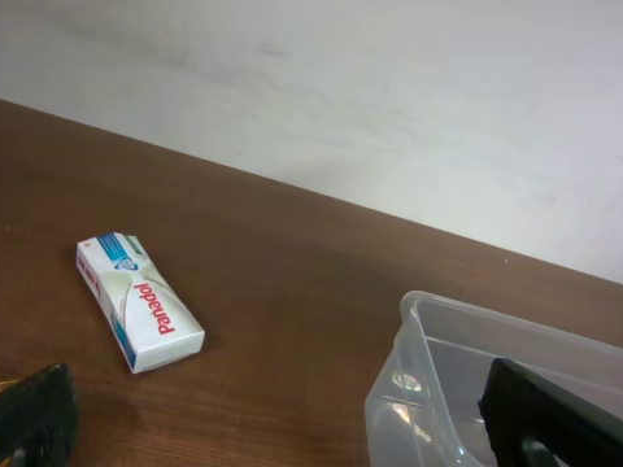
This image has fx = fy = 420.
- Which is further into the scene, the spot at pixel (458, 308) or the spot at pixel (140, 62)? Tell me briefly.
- The spot at pixel (140, 62), it's more distant.
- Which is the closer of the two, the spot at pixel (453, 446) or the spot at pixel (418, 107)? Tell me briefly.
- I'd say the spot at pixel (453, 446).
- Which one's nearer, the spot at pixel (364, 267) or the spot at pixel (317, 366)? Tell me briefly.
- The spot at pixel (317, 366) is closest.
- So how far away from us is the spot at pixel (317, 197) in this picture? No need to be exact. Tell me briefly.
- Depth: 62 cm.
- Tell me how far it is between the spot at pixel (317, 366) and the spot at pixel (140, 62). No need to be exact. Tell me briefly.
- Straight line: 45 cm.
